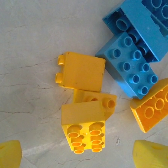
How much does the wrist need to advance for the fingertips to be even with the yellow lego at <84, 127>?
0.7 inches along the approach axis.

